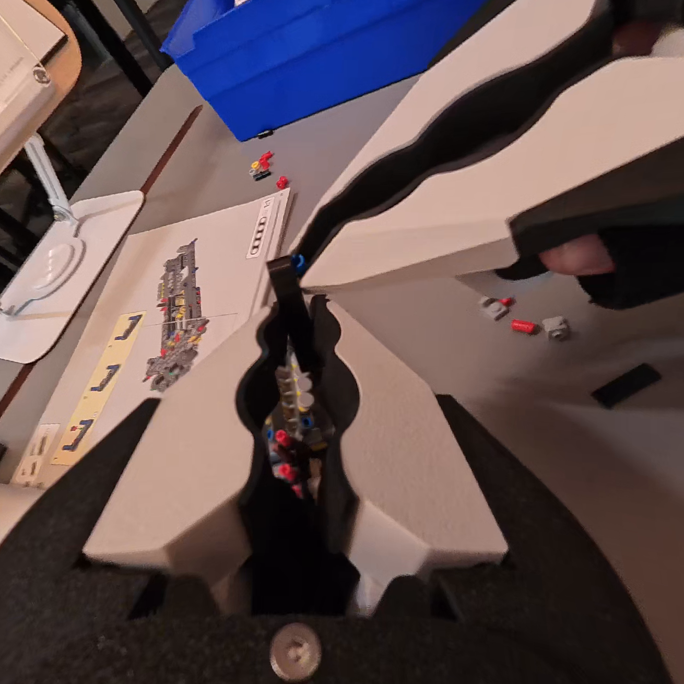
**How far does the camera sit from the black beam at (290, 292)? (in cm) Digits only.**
13.2

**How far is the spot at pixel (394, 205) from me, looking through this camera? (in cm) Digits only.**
11.1

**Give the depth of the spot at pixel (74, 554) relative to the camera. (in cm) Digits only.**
5.9

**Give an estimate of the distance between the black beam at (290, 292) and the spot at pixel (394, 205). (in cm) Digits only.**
4.1

